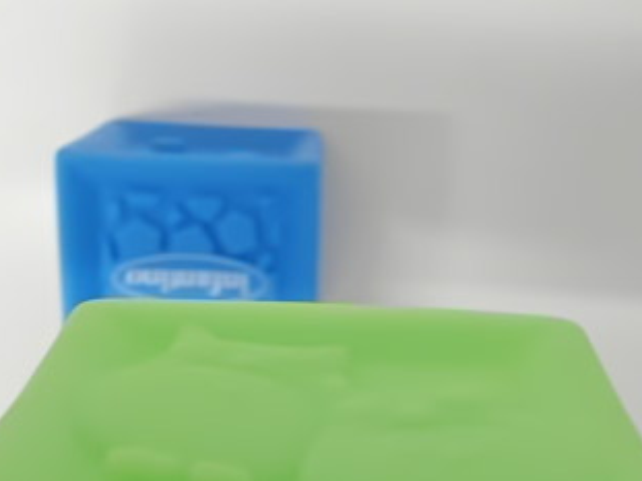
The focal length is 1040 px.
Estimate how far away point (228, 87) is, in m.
0.26
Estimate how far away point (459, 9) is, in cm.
25.0
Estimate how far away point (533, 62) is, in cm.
25.4
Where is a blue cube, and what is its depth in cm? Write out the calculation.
Location: (176, 211)
Edge pixels: (60, 217), (318, 205)
Size in pixels = √((318 − 60)² + (217 − 205)²) = 258 px
True size ≈ 5.2 cm
Distance from the camera = focal length × true size / size in pixels = 1040 × 5.2 / 258 = 21.0 cm
